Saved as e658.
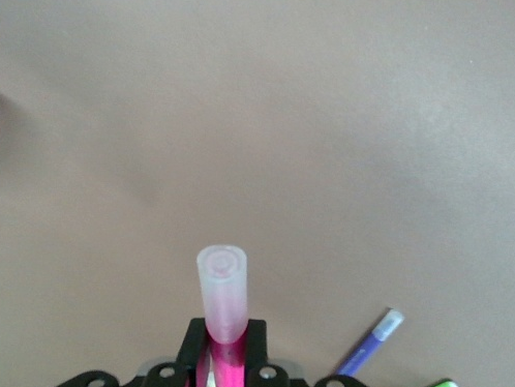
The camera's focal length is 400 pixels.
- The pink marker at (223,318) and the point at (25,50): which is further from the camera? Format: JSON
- {"result": "point at (25,50)"}
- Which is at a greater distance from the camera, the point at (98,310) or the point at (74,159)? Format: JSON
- {"result": "point at (98,310)"}
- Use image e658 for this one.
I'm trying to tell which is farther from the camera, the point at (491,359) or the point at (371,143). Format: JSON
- {"result": "point at (491,359)"}
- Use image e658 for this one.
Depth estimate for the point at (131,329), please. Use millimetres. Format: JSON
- {"result_mm": 445}
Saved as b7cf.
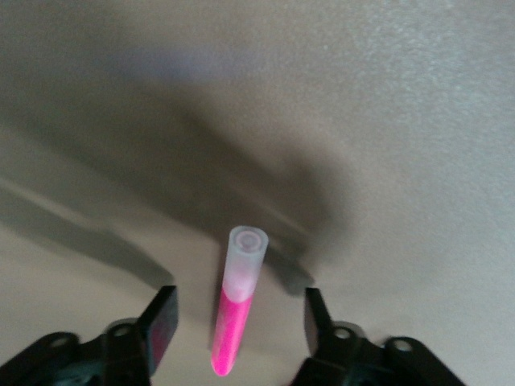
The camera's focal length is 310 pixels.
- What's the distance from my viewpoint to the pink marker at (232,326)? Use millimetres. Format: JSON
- {"result_mm": 164}
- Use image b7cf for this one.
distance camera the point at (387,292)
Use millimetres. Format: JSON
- {"result_mm": 155}
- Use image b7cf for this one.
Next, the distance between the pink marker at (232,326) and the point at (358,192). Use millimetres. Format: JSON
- {"result_mm": 101}
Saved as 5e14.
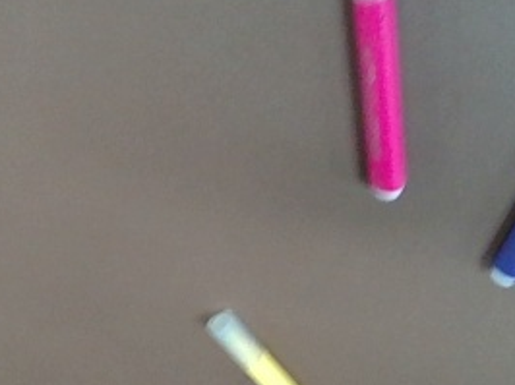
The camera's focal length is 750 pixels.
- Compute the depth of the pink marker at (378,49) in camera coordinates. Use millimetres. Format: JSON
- {"result_mm": 320}
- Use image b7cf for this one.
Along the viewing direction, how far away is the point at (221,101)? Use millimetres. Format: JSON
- {"result_mm": 92}
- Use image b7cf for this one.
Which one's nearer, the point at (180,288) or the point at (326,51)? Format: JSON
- {"result": "point at (326,51)"}
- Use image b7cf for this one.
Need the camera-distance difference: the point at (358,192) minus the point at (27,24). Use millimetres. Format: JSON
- {"result_mm": 32}
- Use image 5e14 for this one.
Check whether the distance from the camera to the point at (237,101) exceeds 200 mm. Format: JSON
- {"result": true}
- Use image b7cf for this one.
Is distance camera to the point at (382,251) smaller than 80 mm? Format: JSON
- {"result": false}
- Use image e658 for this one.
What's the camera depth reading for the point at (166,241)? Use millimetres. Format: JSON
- {"result_mm": 396}
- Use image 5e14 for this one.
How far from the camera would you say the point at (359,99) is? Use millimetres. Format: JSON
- {"result_mm": 343}
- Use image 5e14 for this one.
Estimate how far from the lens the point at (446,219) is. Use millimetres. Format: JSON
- {"result_mm": 388}
